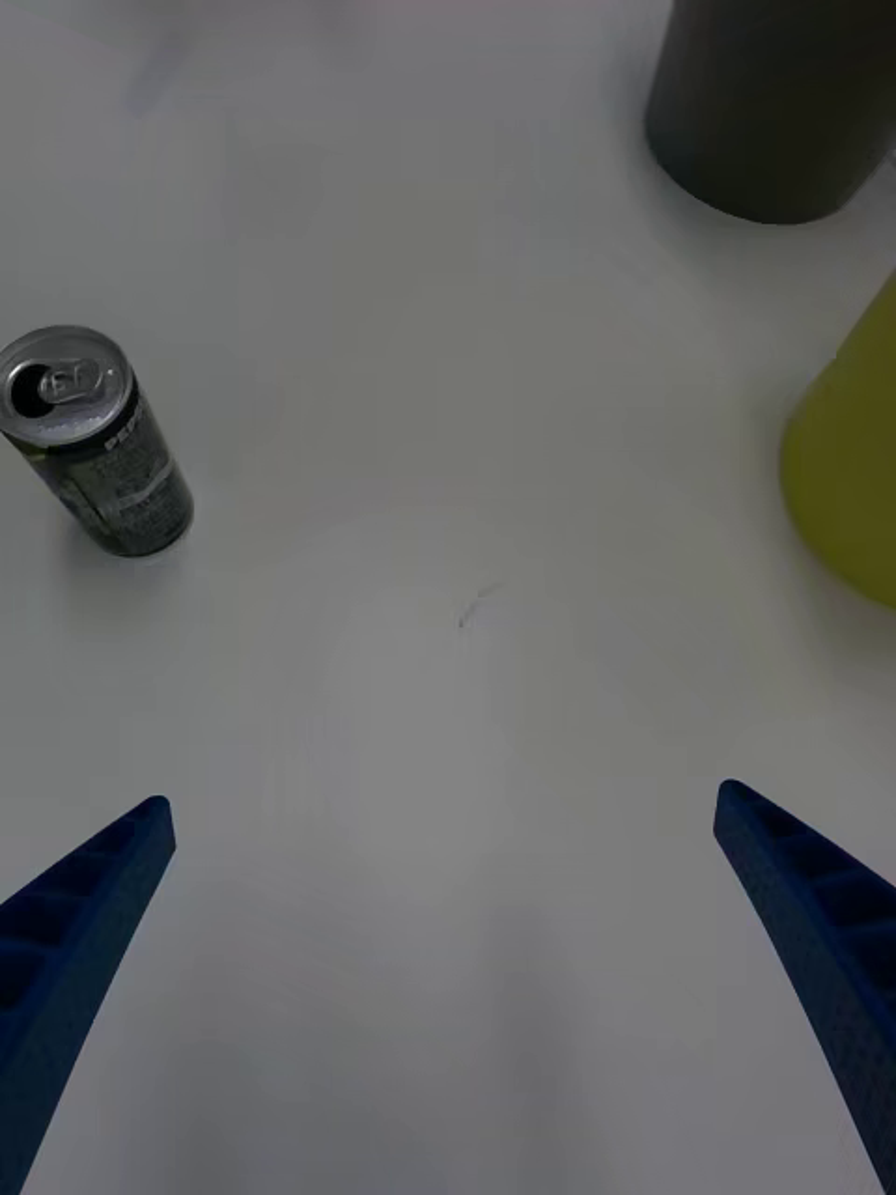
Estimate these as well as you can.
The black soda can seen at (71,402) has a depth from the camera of 10.2 inches.
